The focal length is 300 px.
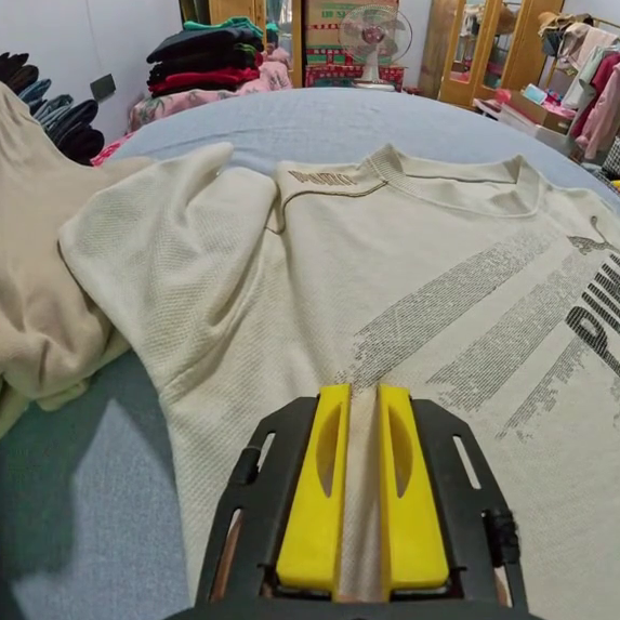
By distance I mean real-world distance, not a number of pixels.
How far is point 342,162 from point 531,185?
269 mm

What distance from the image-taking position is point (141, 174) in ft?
0.807

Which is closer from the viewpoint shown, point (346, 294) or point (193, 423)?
point (193, 423)

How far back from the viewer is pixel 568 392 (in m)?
0.176

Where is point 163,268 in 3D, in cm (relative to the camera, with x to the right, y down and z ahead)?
(-9.6, -3.1, 19.6)

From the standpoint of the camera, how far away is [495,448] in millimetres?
156

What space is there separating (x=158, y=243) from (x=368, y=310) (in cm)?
16.0

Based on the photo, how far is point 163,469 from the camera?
0.168 m

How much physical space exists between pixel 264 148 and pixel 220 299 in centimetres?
36.1

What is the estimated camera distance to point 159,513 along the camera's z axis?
150mm

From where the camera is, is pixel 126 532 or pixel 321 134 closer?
pixel 126 532

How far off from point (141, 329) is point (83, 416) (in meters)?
0.101

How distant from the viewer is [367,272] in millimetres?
258

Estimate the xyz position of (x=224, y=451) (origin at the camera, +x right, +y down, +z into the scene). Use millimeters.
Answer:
(-48, 73, 150)

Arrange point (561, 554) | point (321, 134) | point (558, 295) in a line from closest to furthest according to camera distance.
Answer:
point (561, 554) → point (558, 295) → point (321, 134)

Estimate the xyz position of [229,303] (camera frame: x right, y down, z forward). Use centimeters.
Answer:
(-5.1, -0.6, 19.8)

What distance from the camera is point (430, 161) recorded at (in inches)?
15.36

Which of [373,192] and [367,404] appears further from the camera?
[373,192]

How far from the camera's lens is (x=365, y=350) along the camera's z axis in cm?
21.0

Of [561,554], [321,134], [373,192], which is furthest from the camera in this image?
[321,134]

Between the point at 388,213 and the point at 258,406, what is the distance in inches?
9.39

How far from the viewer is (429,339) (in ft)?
0.697

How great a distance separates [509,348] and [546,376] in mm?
38
